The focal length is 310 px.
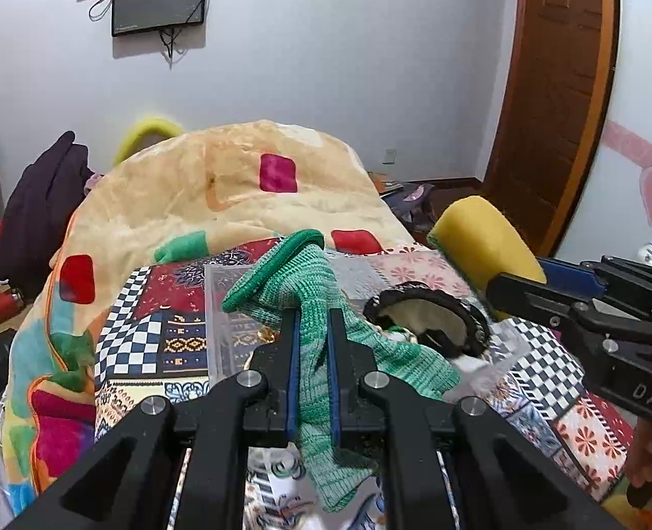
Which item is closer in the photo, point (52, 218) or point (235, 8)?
point (52, 218)

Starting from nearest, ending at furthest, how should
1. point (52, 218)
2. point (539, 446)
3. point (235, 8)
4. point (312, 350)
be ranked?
point (312, 350)
point (539, 446)
point (52, 218)
point (235, 8)

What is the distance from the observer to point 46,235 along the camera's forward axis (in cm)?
46.3

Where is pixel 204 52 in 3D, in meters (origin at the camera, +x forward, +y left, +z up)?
(1.029, 0.514, 0.892)

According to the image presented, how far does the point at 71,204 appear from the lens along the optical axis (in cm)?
52.0

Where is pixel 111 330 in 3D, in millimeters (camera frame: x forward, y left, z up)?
(290, 242, -80)

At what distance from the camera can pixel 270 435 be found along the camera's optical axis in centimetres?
6.8

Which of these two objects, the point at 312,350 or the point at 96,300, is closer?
the point at 312,350

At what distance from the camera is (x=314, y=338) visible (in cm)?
10.8

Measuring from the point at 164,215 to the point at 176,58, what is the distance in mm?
935

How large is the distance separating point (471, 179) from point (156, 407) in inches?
97.58

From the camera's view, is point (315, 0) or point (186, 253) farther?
point (315, 0)

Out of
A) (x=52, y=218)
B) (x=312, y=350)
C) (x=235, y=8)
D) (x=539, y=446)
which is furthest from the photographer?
(x=235, y=8)

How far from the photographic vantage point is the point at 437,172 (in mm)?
1982

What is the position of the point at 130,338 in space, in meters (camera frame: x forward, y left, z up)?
(0.269, 0.199, -0.079)

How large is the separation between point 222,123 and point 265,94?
0.240 metres

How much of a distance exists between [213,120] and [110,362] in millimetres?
1286

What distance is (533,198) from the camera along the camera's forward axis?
1.691 m

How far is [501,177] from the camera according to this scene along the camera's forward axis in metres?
1.925

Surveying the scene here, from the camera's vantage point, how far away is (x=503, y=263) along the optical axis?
0.128 metres

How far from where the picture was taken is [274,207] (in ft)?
1.871

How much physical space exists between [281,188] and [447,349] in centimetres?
49.6

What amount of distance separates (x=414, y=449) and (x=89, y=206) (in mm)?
715
